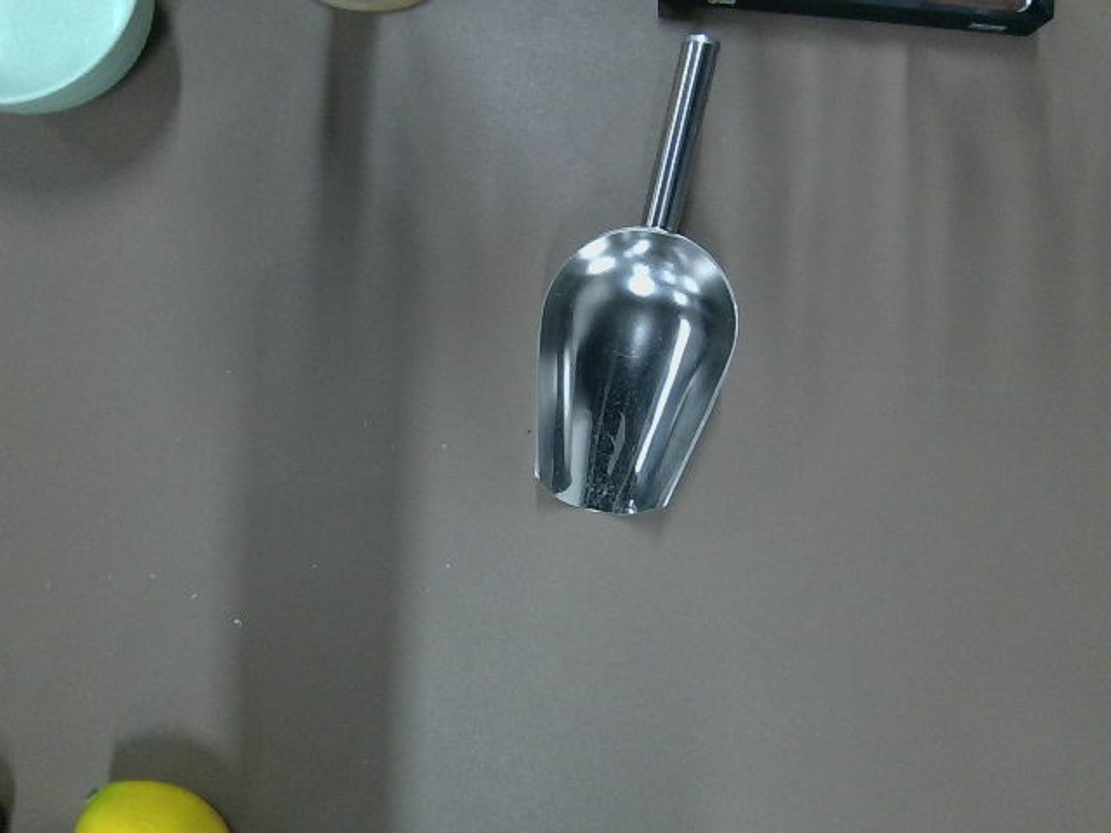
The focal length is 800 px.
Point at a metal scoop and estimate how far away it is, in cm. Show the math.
Pixel: (637, 325)
Opposite edges: (581, 250), (734, 304)
Size in pixels = sqrt((734 - 581)^2 + (304 - 250)^2) = 162 px
Real size ≈ 8.1 cm
Depth = focal length * real size / size in pixels = 800 * 8.1 / 162 = 40.0 cm
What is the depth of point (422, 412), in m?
0.432
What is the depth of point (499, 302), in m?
0.435
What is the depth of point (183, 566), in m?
0.426
